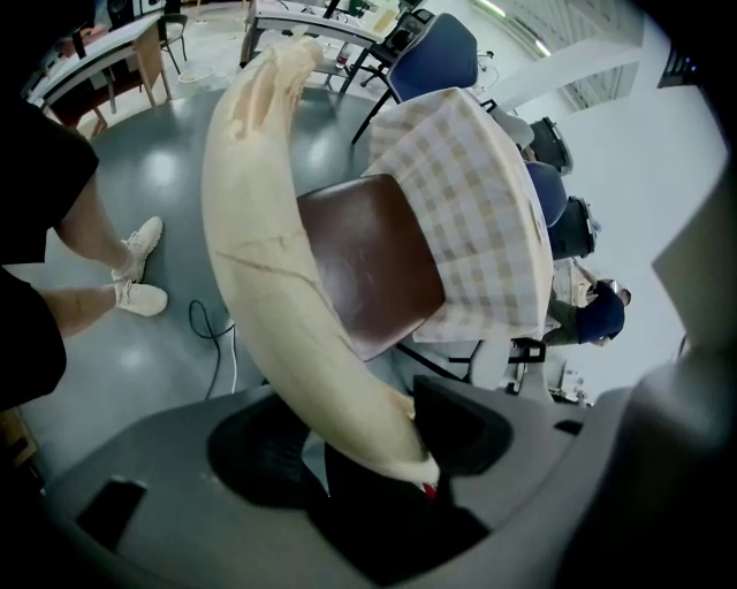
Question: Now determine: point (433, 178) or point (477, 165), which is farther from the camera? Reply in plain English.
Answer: The more distant is point (433, 178).

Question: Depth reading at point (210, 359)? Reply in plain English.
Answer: Maybe 19.7 in.

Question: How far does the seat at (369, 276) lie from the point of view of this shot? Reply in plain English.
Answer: That's 14.2 in.

